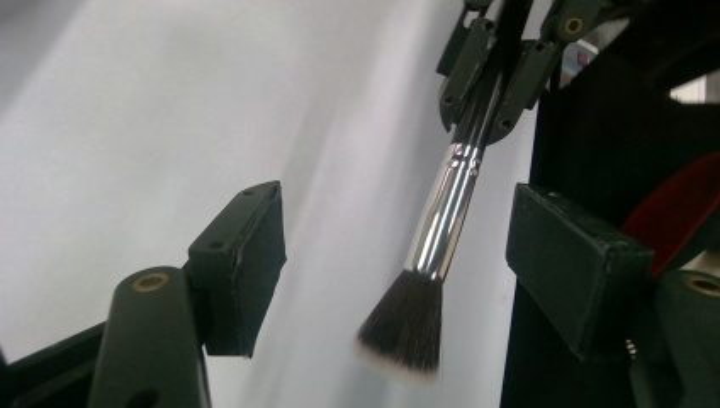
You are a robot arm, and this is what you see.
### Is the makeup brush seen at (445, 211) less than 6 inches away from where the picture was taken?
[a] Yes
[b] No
a

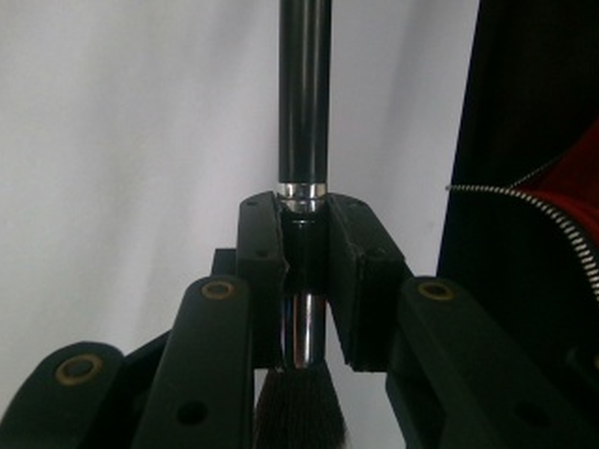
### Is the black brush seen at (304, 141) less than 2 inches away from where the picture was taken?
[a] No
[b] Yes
a

